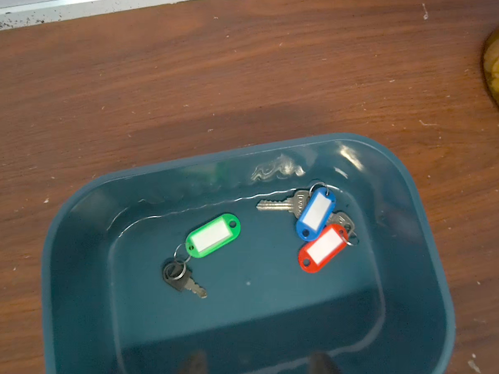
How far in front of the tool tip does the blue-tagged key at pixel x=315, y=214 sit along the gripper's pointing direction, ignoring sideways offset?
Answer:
0.146 metres or so.
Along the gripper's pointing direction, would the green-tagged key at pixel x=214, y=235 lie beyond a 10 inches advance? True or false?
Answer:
False.
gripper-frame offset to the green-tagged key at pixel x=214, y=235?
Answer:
Shift 0.030 metres to the left, 0.041 metres down and 0.129 metres forward.
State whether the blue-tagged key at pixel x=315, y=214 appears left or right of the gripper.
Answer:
For the blue-tagged key at pixel x=315, y=214, it's right.
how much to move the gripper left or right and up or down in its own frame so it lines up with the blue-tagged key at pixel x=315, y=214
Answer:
The sideways and vertical offset from the gripper's axis to the blue-tagged key at pixel x=315, y=214 is 0.055 metres to the right and 0.032 metres down.
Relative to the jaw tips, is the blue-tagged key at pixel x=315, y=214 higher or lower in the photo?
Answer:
In the photo, the blue-tagged key at pixel x=315, y=214 appears higher than the jaw tips.
